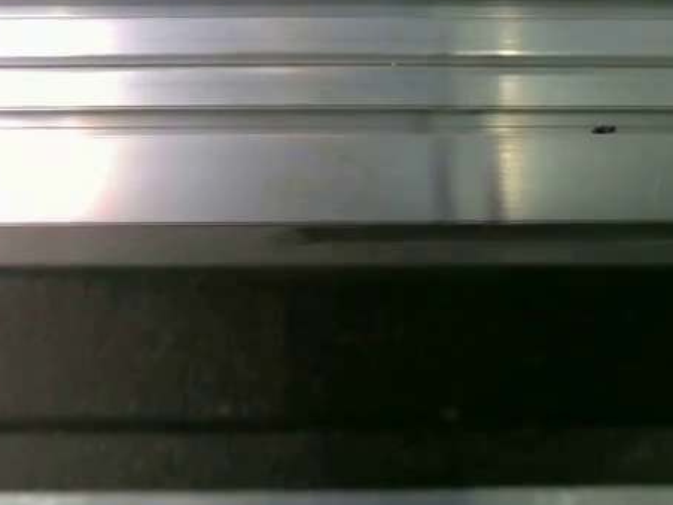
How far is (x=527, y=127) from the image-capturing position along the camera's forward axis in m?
0.218

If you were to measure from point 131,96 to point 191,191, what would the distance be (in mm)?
40

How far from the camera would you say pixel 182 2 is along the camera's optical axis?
20.1 centimetres

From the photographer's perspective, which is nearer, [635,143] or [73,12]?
[73,12]

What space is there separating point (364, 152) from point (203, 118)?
0.059 m

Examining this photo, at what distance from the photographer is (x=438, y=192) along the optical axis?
0.711ft

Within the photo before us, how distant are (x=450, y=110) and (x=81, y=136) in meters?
0.133

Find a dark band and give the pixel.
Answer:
[308,347]

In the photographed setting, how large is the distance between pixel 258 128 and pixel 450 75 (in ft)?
0.236

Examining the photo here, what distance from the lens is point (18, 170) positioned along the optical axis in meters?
0.203

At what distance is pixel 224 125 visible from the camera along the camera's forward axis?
20.9 cm

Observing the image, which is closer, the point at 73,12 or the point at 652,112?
the point at 73,12

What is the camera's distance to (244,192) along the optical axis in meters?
0.212

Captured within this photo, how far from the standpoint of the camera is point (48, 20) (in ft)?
0.648

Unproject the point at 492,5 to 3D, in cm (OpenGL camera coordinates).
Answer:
(5.6, 8.9, -21.0)

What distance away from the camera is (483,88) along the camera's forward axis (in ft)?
0.703

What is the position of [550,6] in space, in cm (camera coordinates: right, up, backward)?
(7.7, 8.9, -21.2)
